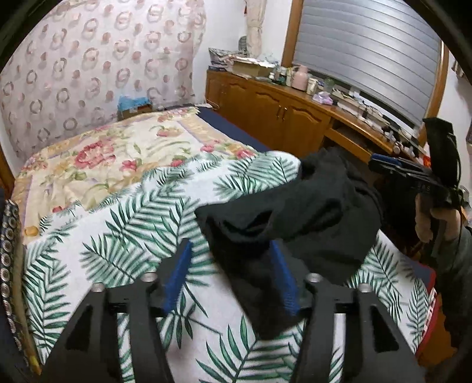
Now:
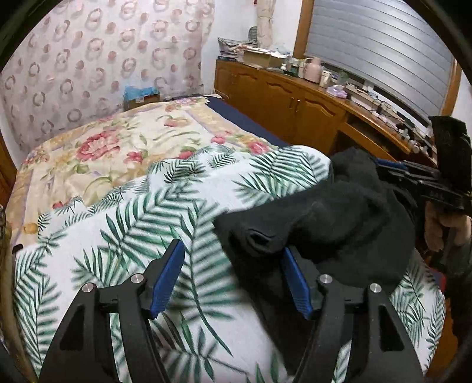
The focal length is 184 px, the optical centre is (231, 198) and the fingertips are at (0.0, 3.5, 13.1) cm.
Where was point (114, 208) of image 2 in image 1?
[116, 204]
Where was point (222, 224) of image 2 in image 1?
[202, 214]
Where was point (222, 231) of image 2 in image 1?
[201, 219]
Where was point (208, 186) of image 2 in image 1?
[192, 186]
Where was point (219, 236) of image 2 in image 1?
[199, 223]
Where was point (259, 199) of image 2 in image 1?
[234, 196]
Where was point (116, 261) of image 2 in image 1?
[118, 244]
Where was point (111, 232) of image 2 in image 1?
[114, 222]
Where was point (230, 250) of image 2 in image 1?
[209, 234]
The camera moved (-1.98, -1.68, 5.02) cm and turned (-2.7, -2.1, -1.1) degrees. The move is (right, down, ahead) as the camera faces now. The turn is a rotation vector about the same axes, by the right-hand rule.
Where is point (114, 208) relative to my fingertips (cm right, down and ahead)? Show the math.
In image 1: (116, 204)
Lens distortion: significant, but it mostly cancels in the depth
With the camera's turn undone = (116, 204) rotated by (2.7, 2.1, 1.1) degrees = (125, 193)
Disparity in y = 193 - 208 = -15 px
Pixels from centre = 193 - 198 = -5 px
Depth = (focal length · move down - pixels from centre · move ahead) / disparity = (184 · (-1.68) - (-5) · 5.02) / (-15) = (-309.12 - (-25.1)) / (-15) = -284.02 / (-15) = 18.9 cm
Right of the camera ≈ -14.1 cm
Down from the camera ≈ 1.1 cm
Offset = (right, down, depth) - fingertips = (-14.1, 1.1, 18.9) - (0.0, 3.5, 13.1) = (-14.1, -2.4, 5.8) cm
Between the fingers? no
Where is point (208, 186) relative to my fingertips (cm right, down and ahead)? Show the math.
In image 1: (192, 186)
Lens distortion: small
With the camera's turn undone = (192, 186) rotated by (2.7, 2.1, 1.1) degrees = (199, 177)
Disparity in x = 199 - 208 = -9 px, too small to triangulate
Estimated depth ≈ 21.8 cm
Right of the camera = (x - centre x) · depth / focal length = (208 - 231) · 21.8 / 184 = -2.7 cm
Down from the camera = (y - centre y) · depth / focal length = (186 - 198) · 21.8 / 184 = -1.4 cm
Offset = (right, down, depth) - fingertips = (-2.7, -1.4, 21.8) - (0.0, 3.5, 13.1) = (-2.7, -4.9, 8.7) cm
Between the fingers? no
